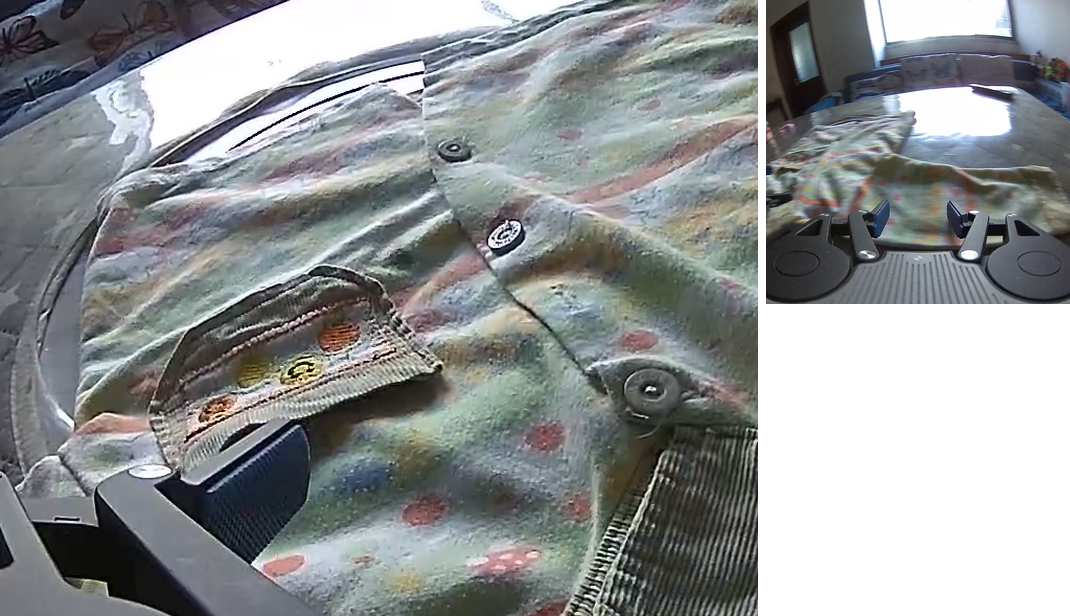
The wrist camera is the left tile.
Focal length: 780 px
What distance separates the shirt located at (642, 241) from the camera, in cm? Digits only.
20.9
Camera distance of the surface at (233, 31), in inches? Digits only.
22.0
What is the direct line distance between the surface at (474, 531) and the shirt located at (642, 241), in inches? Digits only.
3.8
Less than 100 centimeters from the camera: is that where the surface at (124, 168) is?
Yes.
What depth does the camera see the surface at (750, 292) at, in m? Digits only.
0.177
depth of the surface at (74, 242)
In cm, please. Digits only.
36.5
